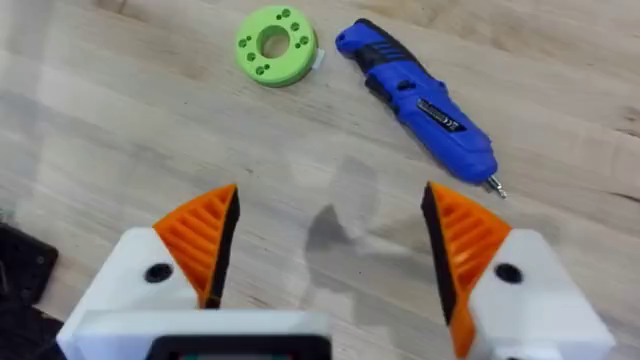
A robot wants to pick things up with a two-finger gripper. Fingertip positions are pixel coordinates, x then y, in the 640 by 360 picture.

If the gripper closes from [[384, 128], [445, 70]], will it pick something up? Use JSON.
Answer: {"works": true}

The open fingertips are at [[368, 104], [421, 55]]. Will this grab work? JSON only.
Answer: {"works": true}

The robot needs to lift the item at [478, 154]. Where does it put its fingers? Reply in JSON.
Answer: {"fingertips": [[386, 125], [444, 73]]}

